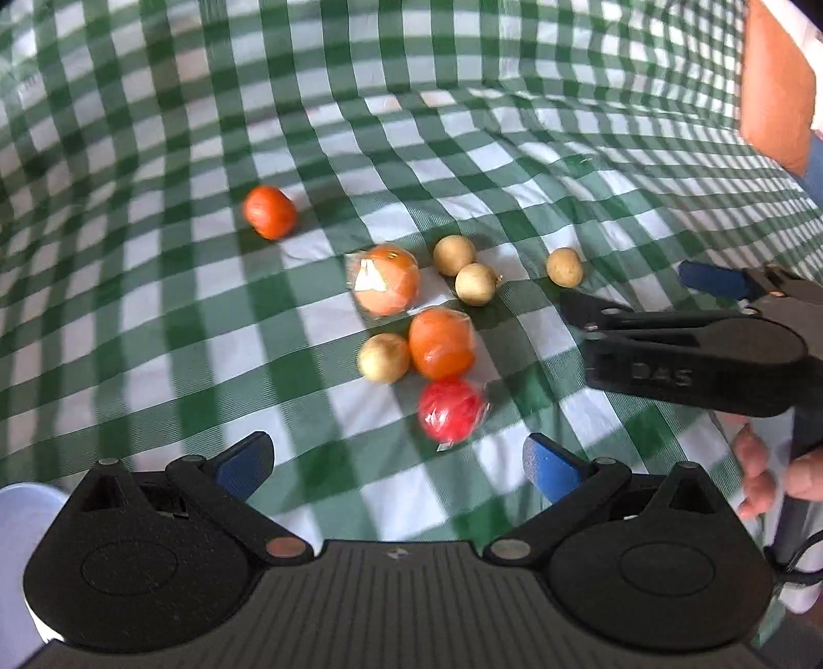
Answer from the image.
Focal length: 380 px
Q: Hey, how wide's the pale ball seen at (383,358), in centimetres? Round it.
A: ~3 cm
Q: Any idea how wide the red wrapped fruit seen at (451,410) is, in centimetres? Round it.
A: ~3 cm
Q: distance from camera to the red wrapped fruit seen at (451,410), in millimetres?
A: ~173 mm
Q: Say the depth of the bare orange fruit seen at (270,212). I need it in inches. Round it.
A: ~9 in
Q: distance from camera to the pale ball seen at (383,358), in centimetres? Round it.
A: ~19 cm
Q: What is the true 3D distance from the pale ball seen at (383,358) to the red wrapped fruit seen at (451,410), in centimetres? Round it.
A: ~4 cm
